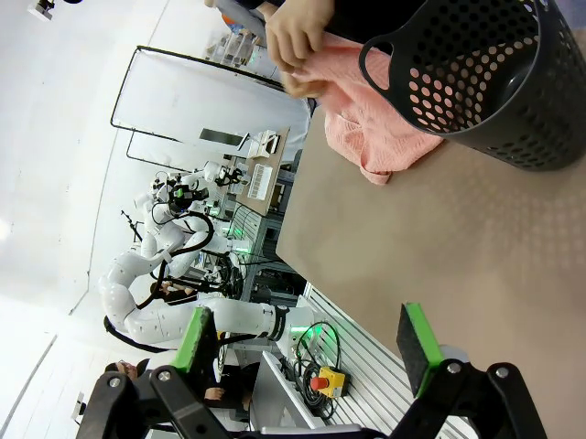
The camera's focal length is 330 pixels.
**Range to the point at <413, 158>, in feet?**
2.0 ft

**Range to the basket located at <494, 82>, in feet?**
1.4 ft

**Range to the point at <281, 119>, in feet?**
13.9 ft

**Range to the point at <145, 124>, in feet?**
12.2 ft

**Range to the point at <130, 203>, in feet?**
12.8 ft

